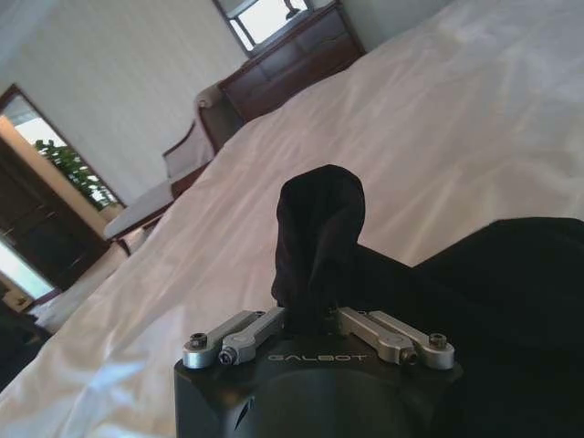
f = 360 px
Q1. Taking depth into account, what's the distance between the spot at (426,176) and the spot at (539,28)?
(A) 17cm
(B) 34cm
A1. (B) 34cm

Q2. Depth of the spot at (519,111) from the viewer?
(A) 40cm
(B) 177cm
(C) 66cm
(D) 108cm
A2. (A) 40cm

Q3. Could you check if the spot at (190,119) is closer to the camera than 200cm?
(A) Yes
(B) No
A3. (B) No

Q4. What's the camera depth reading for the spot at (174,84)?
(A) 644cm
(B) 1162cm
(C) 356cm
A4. (C) 356cm

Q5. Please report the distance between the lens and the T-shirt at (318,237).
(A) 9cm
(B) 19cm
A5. (B) 19cm

